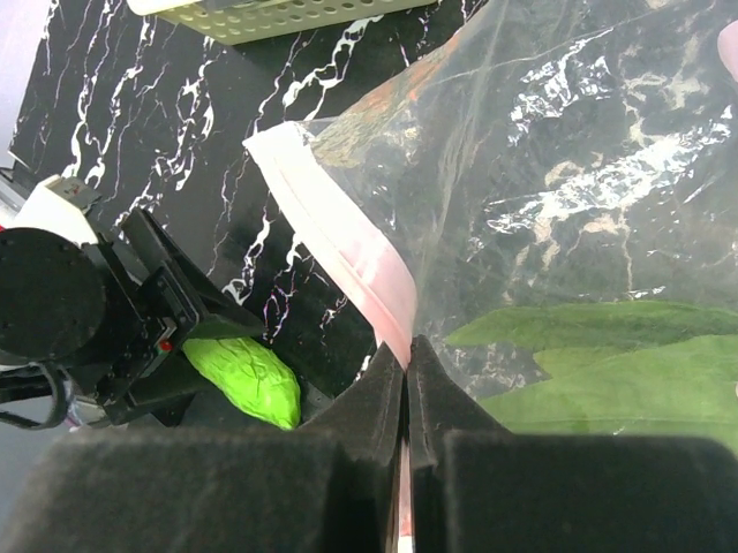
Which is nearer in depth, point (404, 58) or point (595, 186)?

point (595, 186)

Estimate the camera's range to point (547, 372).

0.274 m

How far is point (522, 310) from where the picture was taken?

0.287 m

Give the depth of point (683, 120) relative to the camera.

0.252 m

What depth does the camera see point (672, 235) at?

0.255 m

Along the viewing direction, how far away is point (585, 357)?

0.269 m

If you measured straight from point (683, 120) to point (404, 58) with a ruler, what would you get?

0.181 m

